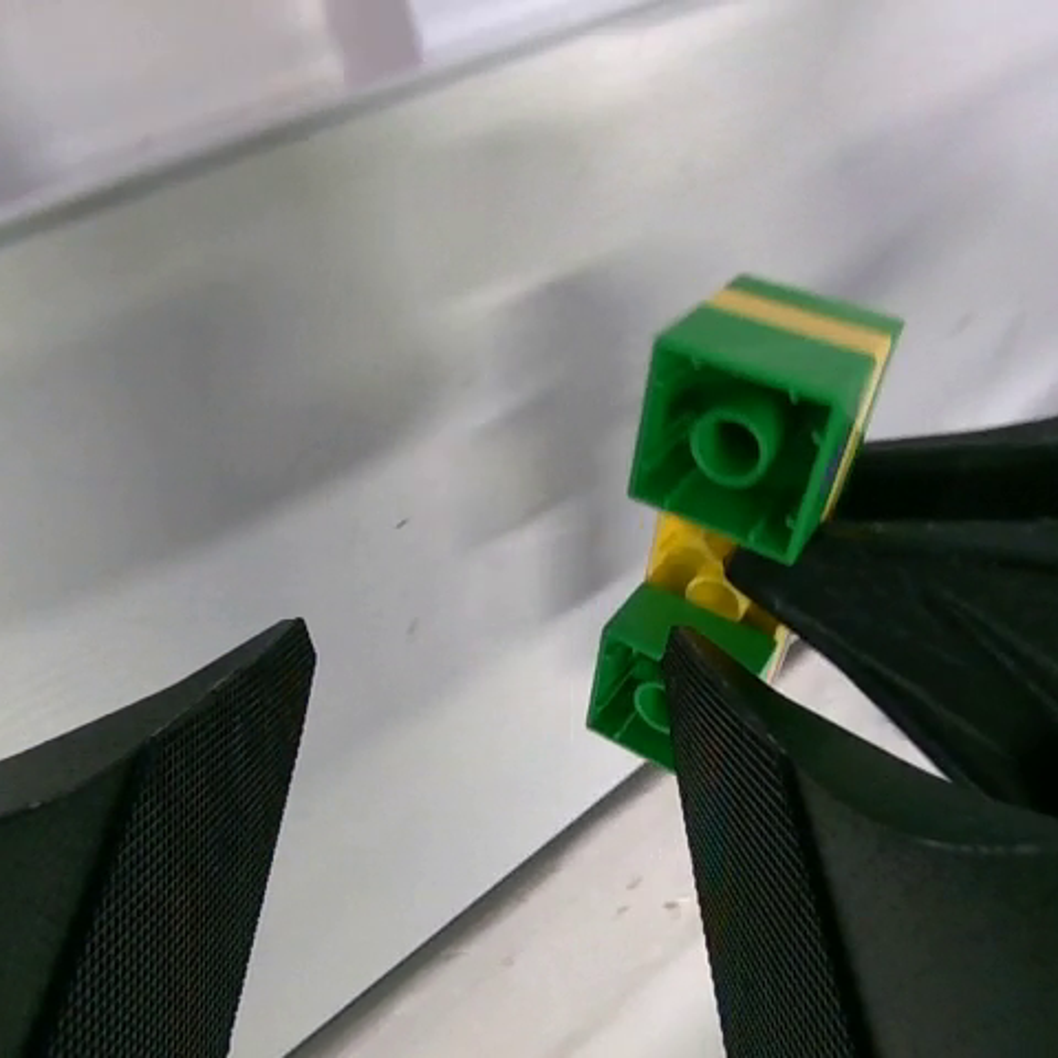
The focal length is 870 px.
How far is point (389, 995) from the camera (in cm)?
27.2
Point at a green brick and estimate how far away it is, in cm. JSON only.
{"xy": [752, 406], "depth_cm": 13.2}
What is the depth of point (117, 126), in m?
0.154
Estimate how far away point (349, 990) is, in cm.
26.3
